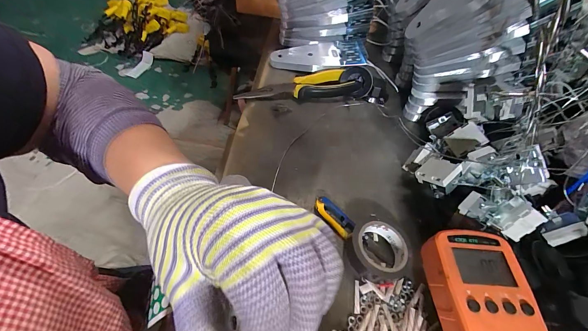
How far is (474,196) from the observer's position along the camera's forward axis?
0.266 metres

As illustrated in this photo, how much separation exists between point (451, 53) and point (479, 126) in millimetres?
96

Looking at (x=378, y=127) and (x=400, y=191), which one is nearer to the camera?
(x=400, y=191)

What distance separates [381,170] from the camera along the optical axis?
0.347m

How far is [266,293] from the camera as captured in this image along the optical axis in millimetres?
120

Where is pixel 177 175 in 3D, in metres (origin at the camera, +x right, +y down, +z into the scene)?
(-0.081, 0.007, 0.187)

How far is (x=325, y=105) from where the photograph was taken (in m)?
0.406

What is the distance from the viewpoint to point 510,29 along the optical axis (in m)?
0.290

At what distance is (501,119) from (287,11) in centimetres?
36.4

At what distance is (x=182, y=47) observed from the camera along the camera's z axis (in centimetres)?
164.9

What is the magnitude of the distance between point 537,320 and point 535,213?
3.96 inches

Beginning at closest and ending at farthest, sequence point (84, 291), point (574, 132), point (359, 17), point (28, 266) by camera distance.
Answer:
point (28, 266), point (84, 291), point (574, 132), point (359, 17)

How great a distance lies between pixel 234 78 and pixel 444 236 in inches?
59.09

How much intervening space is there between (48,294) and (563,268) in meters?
0.437

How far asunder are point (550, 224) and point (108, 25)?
2.159 meters

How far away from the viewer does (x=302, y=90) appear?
40.4 centimetres

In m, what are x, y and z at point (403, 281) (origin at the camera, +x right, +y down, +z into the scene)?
(0.106, 0.113, 0.259)

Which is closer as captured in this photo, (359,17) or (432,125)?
(432,125)

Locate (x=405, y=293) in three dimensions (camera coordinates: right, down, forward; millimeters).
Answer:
(107, 122, 255)

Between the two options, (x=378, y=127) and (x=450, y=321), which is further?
(x=378, y=127)

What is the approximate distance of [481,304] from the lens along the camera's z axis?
19.3 centimetres

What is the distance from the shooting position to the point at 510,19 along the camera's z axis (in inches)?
11.09

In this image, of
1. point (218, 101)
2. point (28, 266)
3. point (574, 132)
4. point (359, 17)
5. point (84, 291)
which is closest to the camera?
point (28, 266)
